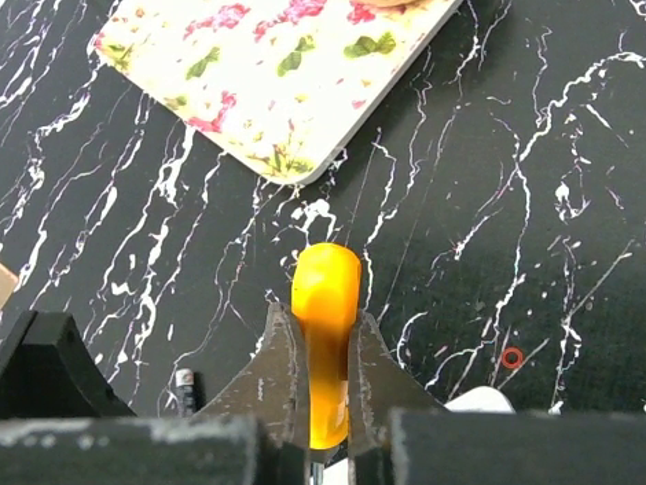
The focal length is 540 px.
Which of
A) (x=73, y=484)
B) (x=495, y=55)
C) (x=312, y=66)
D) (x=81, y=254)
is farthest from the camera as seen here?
(x=81, y=254)

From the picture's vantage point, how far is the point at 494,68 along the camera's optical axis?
0.302 m

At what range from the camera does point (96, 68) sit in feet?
1.622

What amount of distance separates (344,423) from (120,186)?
0.319 metres

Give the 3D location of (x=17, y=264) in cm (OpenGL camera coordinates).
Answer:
(-24.3, -1.8, -43.3)

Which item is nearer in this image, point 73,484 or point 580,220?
point 73,484

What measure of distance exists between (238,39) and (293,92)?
0.274 feet

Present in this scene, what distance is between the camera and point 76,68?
1.675ft

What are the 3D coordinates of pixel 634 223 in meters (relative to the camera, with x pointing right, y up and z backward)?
(0.140, 0.009, -0.236)

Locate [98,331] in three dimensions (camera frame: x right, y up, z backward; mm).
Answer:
(-150, -60, -363)

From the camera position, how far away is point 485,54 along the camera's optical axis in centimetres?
30.9

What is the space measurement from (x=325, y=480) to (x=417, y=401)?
18.2cm

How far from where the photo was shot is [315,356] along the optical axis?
0.132 m

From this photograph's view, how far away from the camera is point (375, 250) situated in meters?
0.291

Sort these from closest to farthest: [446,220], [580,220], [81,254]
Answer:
[580,220] → [446,220] → [81,254]

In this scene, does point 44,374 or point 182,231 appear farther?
point 182,231

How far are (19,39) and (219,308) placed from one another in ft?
1.483

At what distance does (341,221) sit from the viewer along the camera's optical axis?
1.012 feet

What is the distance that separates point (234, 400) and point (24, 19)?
661mm

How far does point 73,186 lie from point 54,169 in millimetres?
37

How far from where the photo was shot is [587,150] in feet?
0.850

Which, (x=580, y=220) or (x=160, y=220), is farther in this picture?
(x=160, y=220)

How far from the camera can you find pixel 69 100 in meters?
0.493
